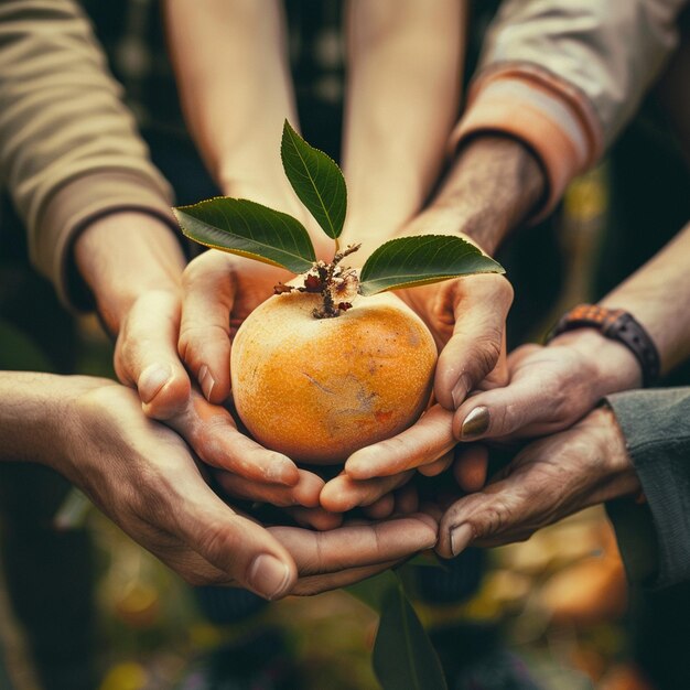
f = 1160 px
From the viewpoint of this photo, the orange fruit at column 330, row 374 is 52.2 cm away.
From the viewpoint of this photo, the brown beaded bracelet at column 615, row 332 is 65.9 cm away.
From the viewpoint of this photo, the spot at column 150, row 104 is 89.1 cm away.
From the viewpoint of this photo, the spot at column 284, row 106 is 79.2 cm away.
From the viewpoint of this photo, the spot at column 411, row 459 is 52.6 cm away.
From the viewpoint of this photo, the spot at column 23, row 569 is 91.3 cm away.
